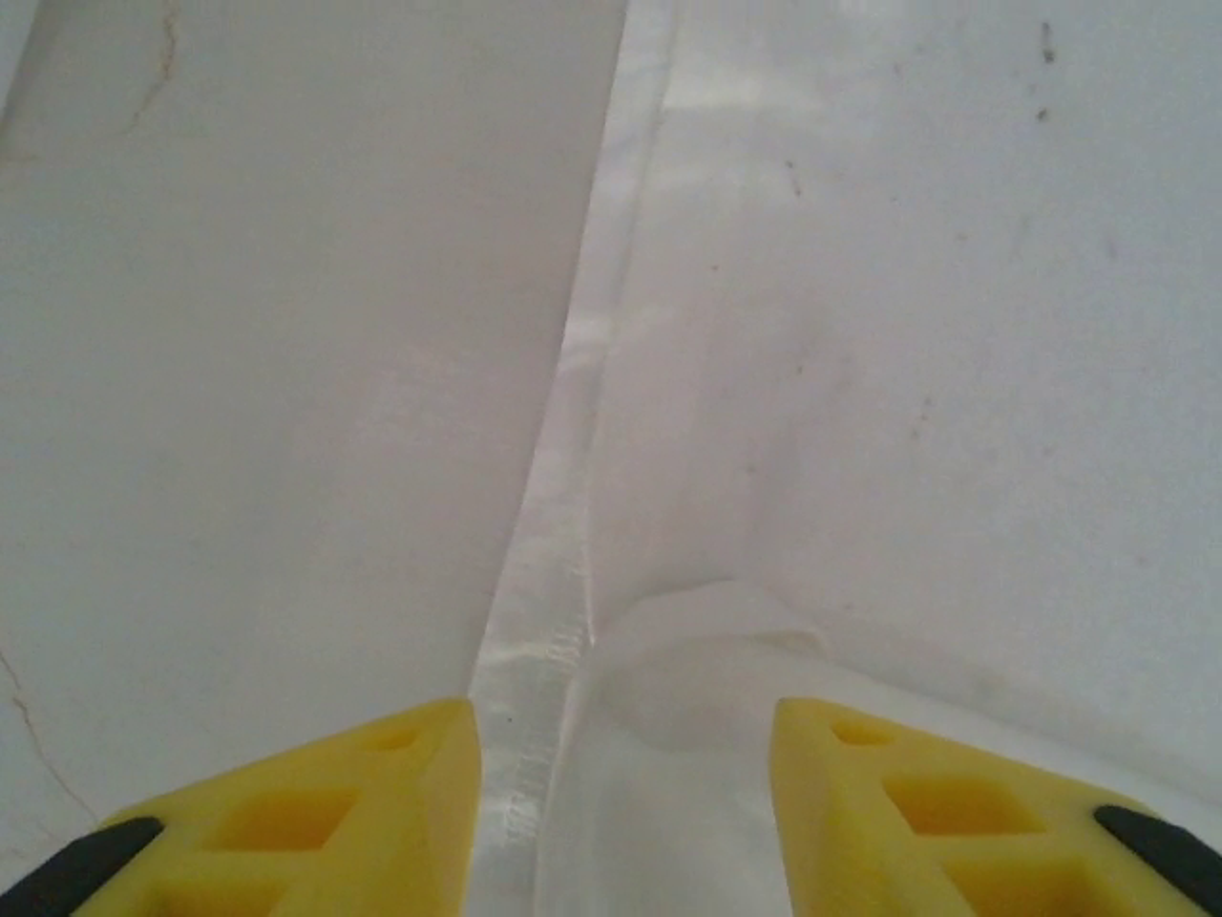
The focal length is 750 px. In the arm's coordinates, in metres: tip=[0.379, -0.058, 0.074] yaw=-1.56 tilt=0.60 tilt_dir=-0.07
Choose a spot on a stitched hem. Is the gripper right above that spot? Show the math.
Stitched hem: at (545, 612)
Going straight down, the gripper lands at: (608, 676)
Gap right in the picture ≈ -0.013 m
Gap up in the picture ≈ 0.013 m
Picture right, in the arm's axes = (cos(yaw), sin(yaw)) = (cos(-1.56), sin(-1.56)) = (0.011, -1.000)
Picture up, in the arm's axes = (-sin(yaw), cos(yaw)) = (1.000, 0.011)
Move = gap right × picture right + gap up × picture up = -0.013 × (0.011, -1.000) + 0.013 × (1.000, 0.011) = (0.013, 0.013) m
Goal = tip + move = (0.379, -0.058) + (0.013, 0.013) = (0.392, -0.045) m
Distance to move = √(0.013² + 0.013²) = 0.018 m
Lined up (within 0.02 m)? 0.018 < 0.02, so yes
